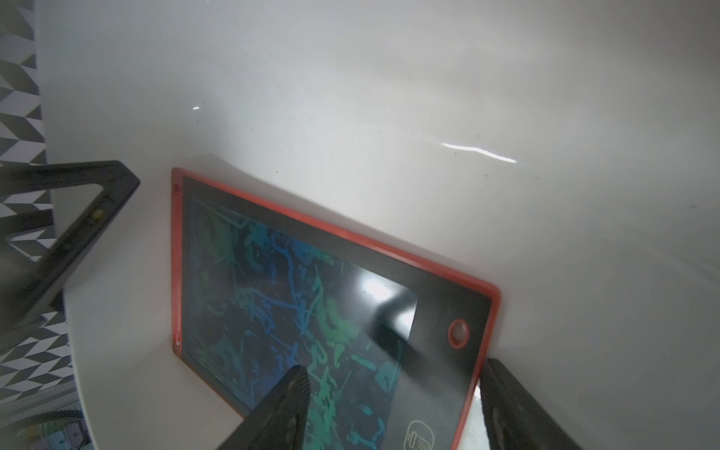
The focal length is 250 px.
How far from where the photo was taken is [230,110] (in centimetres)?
12.9

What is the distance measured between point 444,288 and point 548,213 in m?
0.040

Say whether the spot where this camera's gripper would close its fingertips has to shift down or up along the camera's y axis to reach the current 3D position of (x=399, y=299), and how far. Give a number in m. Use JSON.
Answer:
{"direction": "up", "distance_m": 0.025}

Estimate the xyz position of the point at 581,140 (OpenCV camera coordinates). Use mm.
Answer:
(60, -24, 71)

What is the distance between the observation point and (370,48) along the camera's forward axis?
9.1cm

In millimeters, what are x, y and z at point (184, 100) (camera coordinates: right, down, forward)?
(-105, -69, 141)

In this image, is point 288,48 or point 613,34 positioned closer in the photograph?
point 613,34

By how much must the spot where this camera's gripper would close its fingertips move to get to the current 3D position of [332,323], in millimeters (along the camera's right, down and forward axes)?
(-18, -11, 22)

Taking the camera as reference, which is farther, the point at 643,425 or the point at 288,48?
the point at 288,48

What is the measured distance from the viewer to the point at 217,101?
13.2 centimetres

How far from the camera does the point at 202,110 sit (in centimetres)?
13.9

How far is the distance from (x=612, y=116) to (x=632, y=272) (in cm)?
4.1

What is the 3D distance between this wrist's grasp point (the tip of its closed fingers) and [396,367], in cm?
1.4

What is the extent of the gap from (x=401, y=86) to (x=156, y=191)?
0.165 m

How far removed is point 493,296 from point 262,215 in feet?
0.359

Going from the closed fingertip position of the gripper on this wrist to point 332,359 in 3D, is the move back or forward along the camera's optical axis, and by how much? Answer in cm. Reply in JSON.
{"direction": "forward", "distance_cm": 2.5}

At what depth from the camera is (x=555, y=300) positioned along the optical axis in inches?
3.17

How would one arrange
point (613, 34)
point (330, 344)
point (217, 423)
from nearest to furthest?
point (613, 34) < point (330, 344) < point (217, 423)

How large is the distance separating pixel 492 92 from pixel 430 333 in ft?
0.265

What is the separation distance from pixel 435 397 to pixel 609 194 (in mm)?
86

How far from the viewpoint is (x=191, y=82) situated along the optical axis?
0.135 metres

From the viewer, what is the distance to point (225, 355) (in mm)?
159

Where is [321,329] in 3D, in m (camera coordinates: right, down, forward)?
(-0.023, 0.044, 0.121)

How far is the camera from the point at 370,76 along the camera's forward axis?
0.093m

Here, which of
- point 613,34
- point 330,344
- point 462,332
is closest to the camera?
point 613,34

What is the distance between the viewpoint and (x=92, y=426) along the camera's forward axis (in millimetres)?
146

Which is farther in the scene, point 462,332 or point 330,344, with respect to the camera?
point 330,344
